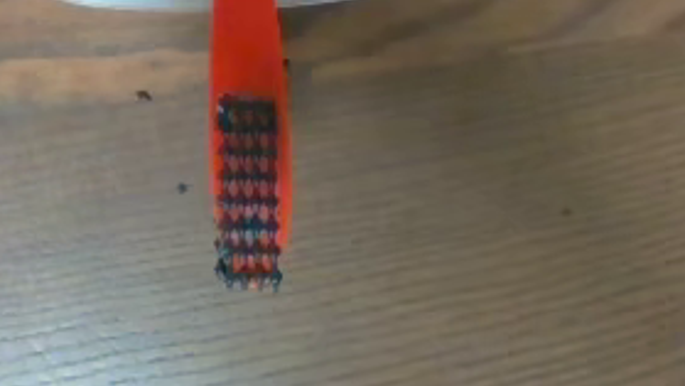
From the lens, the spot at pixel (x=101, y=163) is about 277 mm away.
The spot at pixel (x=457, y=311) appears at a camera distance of 305 mm.
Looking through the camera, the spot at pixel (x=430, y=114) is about 304 mm away.
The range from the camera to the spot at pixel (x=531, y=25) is 314 mm.
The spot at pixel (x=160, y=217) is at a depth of 282 mm.
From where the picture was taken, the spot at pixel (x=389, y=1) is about 301 mm away.
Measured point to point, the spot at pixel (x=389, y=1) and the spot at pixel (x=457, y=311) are 118 mm apart.
